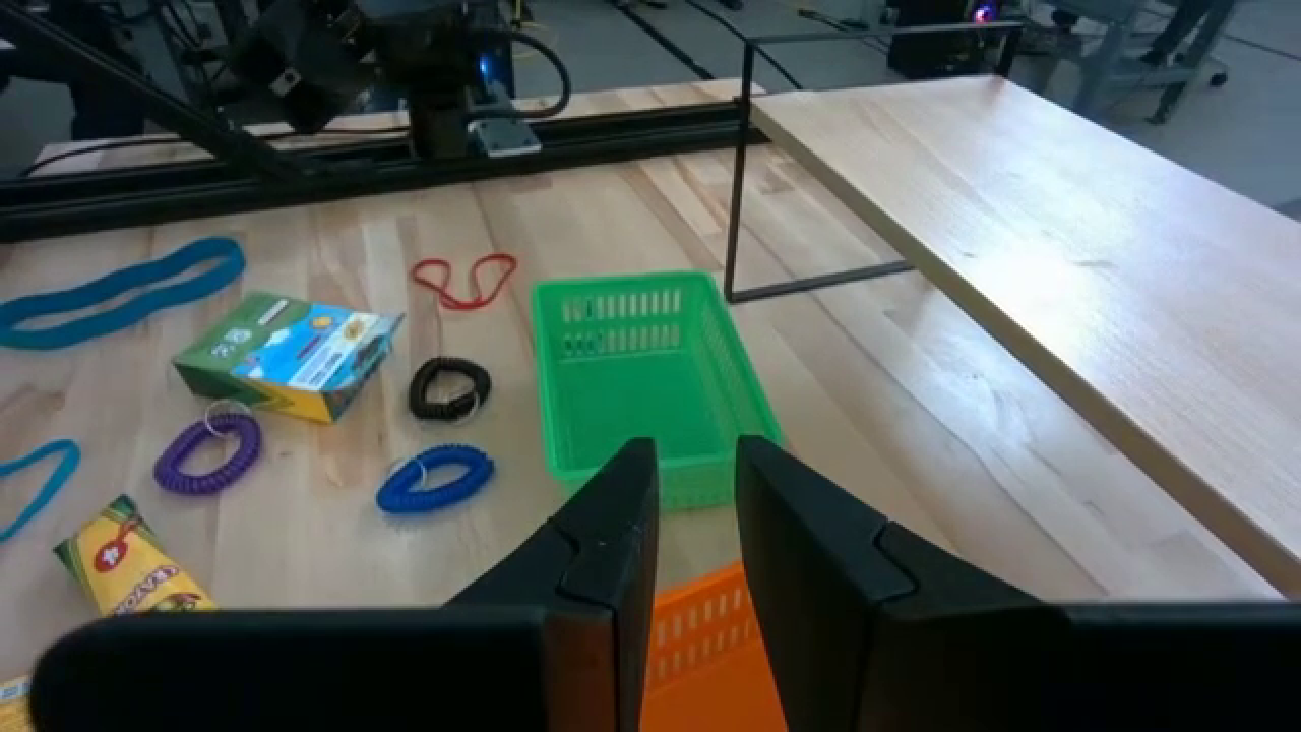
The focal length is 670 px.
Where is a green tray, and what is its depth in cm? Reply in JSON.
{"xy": [643, 362], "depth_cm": 43.5}
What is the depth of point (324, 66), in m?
0.36
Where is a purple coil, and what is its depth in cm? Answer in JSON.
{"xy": [236, 425], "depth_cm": 37.6}
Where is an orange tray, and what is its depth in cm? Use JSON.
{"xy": [712, 692], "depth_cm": 27.8}
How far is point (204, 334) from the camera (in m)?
0.40
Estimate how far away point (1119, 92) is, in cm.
293.8
